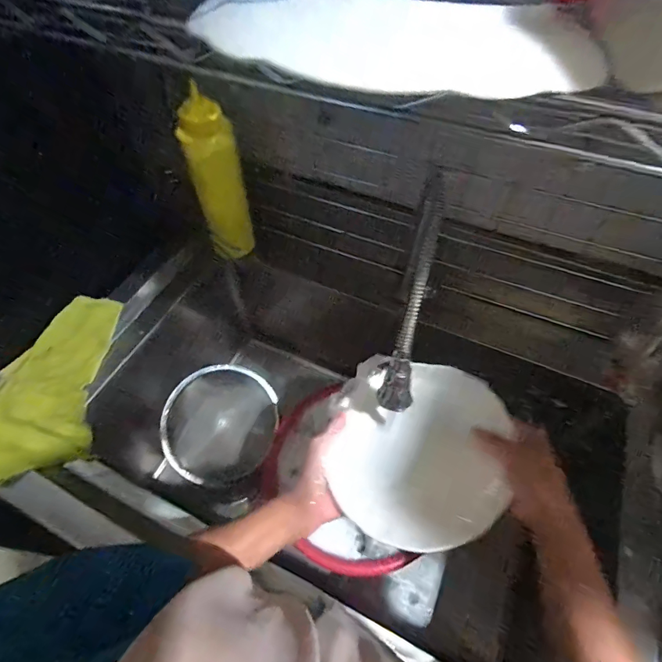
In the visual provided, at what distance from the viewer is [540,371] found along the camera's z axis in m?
0.581

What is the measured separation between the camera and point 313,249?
2.525 ft

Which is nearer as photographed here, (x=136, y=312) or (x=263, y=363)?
(x=136, y=312)

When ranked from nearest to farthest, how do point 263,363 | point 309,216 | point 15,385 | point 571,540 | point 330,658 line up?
point 330,658, point 571,540, point 15,385, point 309,216, point 263,363

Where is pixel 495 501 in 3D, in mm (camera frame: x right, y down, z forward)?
(162, 168, 382)

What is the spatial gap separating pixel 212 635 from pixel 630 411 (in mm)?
564

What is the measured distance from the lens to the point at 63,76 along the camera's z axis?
0.419 metres

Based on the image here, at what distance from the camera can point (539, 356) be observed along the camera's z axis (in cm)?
57.9

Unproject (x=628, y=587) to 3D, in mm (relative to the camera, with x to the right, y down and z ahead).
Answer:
(329, 283, 427)

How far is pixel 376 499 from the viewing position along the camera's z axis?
0.429 m

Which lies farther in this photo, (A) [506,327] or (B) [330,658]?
(A) [506,327]

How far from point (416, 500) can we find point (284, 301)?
1.658ft

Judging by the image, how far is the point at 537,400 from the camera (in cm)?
57.9

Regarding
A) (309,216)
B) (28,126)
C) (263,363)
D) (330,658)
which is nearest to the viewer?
(330,658)

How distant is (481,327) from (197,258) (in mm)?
490

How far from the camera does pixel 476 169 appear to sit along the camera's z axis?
1.713 feet

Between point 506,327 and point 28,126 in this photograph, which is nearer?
point 28,126

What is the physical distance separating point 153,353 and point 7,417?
0.692ft

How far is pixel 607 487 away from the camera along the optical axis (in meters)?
0.494

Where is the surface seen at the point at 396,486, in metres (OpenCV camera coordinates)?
(0.073, 0.174, 0.431)

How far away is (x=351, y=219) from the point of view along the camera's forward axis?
0.728m

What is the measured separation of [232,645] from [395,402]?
0.823 feet

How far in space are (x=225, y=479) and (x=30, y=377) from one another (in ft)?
1.314
